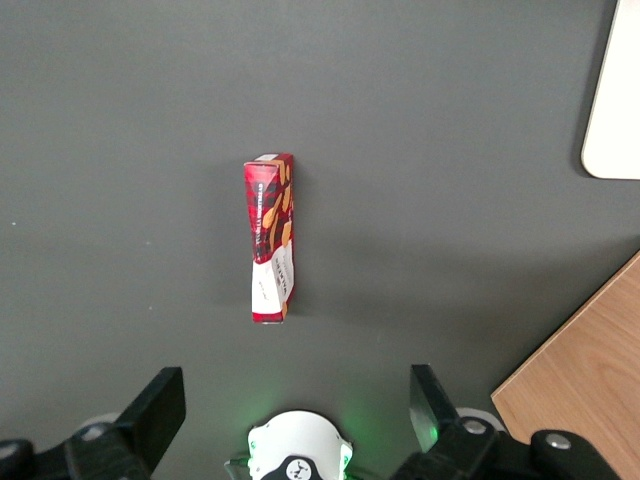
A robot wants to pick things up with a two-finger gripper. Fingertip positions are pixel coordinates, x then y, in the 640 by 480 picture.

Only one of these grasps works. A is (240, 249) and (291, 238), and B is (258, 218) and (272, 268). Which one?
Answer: A

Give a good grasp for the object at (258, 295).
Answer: [[241, 263], [298, 273]]

